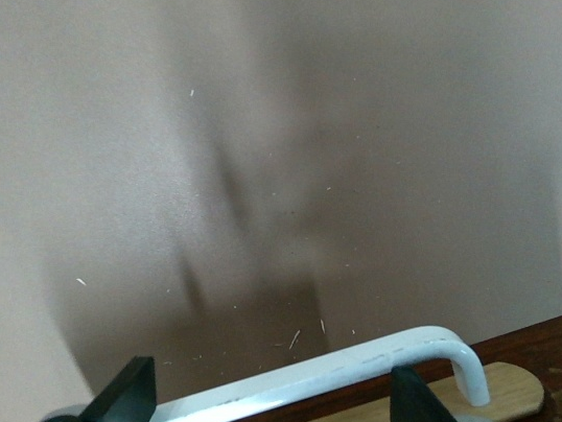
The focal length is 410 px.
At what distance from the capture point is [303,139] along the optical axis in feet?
0.820

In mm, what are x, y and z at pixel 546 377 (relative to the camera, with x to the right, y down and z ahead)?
(101, 63, 145)

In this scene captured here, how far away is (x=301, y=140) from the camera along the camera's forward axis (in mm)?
250

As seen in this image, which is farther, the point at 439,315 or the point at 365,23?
the point at 439,315

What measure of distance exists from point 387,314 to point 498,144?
0.136m

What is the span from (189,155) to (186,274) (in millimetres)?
77

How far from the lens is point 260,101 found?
0.800 ft

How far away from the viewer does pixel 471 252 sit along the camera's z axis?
27.2cm

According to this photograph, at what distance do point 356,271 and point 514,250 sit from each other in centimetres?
11.3

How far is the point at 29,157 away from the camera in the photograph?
0.245 m

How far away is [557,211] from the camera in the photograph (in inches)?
10.58

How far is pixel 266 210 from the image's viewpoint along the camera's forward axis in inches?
10.18

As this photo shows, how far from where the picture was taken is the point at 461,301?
280 mm

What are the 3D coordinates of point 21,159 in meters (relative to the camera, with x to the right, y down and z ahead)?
(-0.152, -0.030, 0.245)

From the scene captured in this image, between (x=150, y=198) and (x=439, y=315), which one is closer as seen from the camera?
(x=150, y=198)

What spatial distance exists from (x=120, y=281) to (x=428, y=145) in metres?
0.216

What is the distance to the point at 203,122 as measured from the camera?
24.5 cm

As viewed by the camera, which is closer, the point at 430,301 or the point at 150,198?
the point at 150,198

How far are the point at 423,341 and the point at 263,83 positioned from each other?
0.171m

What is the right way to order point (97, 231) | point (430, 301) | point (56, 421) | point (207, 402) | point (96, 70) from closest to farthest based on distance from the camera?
point (56, 421), point (207, 402), point (96, 70), point (97, 231), point (430, 301)

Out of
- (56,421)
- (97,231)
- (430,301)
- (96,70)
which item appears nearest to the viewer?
(56,421)

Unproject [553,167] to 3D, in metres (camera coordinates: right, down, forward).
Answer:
(0.183, -0.029, 0.261)

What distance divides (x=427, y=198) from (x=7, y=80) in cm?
25.9
